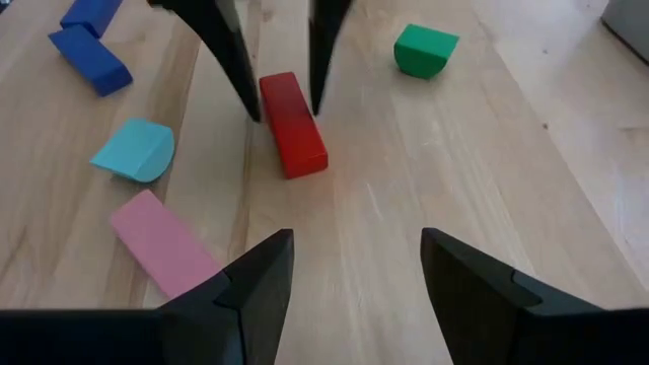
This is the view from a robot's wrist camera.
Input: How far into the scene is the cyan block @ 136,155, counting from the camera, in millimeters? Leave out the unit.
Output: 175
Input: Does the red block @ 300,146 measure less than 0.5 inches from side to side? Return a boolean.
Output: False
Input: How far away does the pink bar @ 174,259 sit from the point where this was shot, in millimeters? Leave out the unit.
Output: 146
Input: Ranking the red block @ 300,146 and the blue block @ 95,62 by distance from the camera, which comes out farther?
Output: blue block
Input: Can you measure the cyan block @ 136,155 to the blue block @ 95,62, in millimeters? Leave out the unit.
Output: 104
